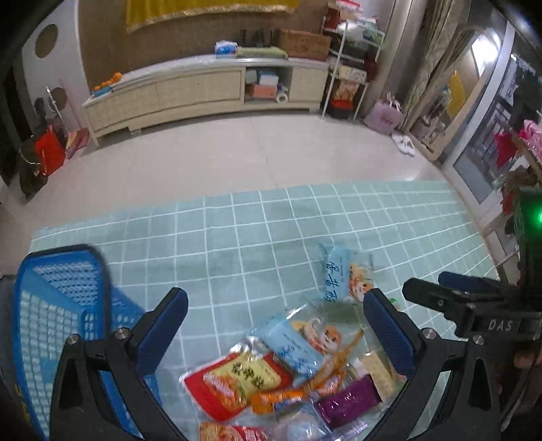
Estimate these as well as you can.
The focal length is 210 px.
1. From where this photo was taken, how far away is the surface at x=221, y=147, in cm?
103.0 centimeters
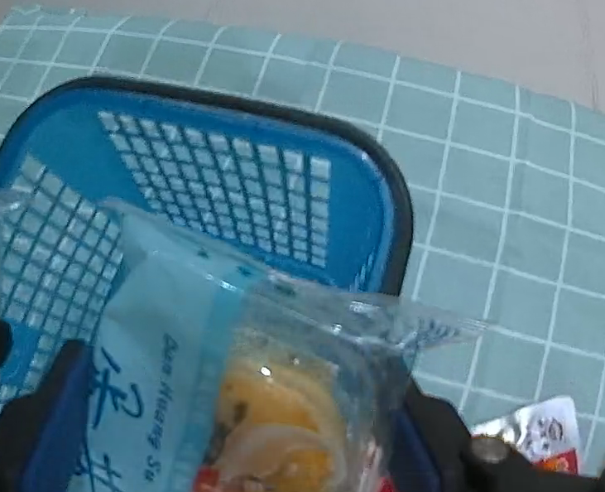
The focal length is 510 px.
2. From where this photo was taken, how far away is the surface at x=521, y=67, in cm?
81.1 centimeters
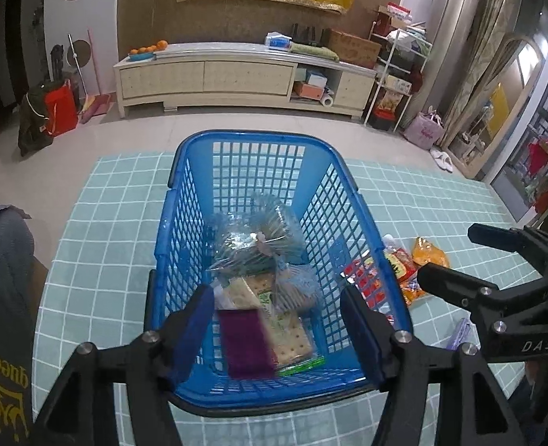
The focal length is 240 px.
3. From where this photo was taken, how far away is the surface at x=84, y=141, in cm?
104.9 centimeters
